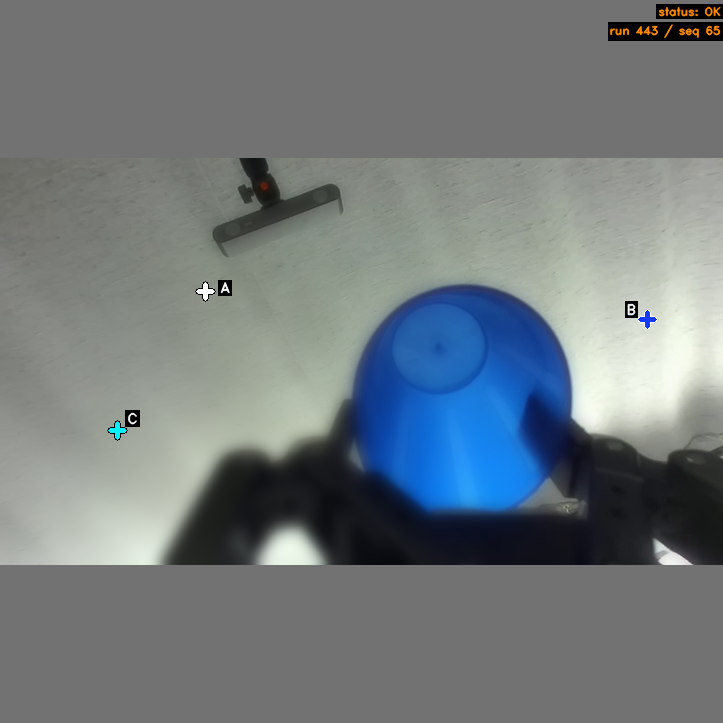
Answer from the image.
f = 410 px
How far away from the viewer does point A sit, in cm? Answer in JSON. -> {"value_cm": 92.6}
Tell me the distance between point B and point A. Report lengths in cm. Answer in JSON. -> {"value_cm": 116.2}
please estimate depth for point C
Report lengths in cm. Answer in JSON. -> {"value_cm": 102.2}
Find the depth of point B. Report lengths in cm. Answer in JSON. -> {"value_cm": 115.0}
